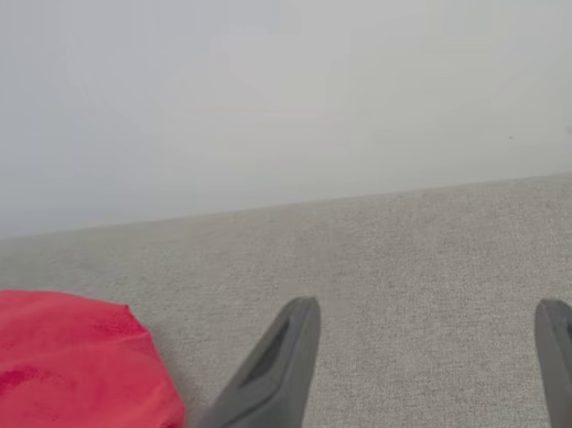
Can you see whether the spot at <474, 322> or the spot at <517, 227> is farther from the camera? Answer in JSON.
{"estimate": "spot at <517, 227>"}
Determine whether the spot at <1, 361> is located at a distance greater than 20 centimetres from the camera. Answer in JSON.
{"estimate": true}
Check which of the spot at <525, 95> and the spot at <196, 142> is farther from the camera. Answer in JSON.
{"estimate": "spot at <196, 142>"}
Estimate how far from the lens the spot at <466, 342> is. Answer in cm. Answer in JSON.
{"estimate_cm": 28.3}
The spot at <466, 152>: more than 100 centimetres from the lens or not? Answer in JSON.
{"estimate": false}
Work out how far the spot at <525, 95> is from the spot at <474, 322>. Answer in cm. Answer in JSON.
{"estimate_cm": 33.4}
